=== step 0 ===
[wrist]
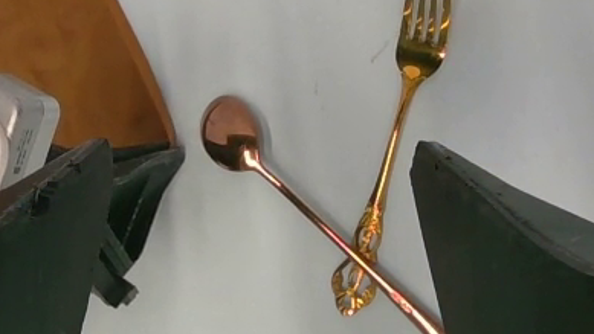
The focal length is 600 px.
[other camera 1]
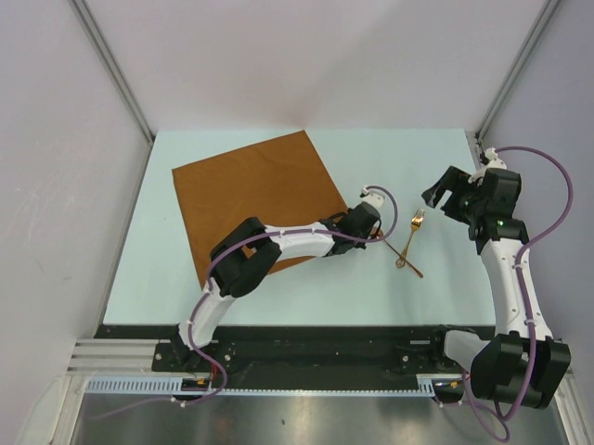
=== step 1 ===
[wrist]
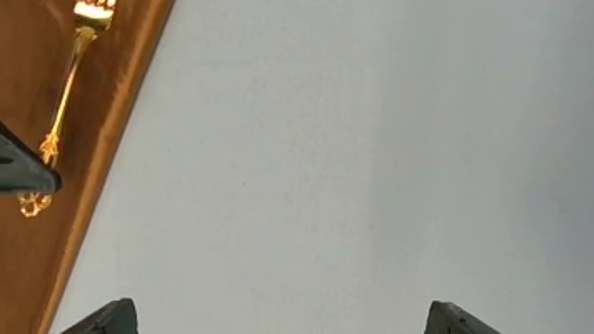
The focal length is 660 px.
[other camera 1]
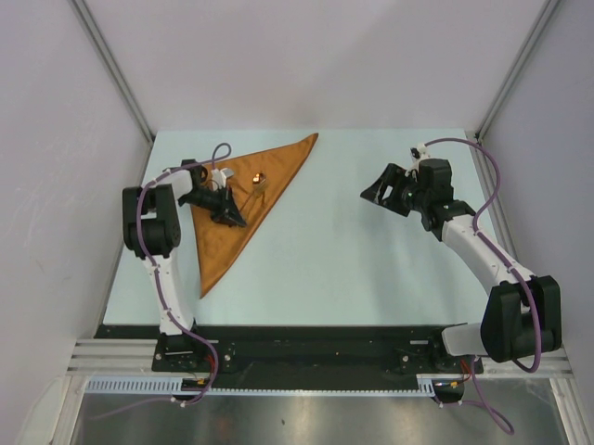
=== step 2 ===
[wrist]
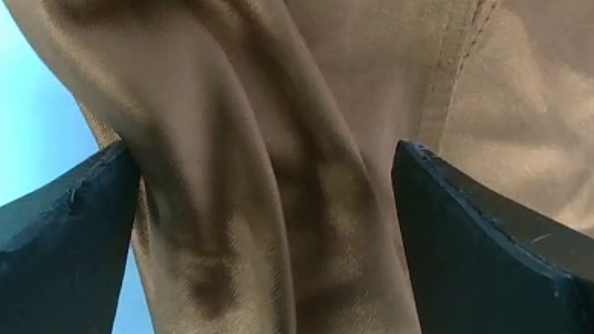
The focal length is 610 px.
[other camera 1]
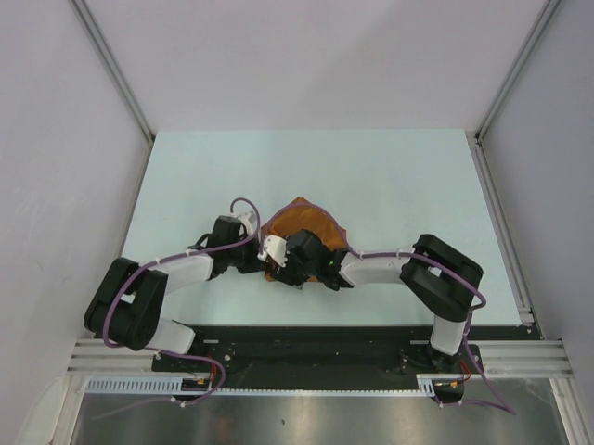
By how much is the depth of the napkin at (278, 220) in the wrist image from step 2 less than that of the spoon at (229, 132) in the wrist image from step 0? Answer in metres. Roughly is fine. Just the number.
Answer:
0.22
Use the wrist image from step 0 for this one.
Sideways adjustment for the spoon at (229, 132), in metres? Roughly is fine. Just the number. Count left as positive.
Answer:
0.02
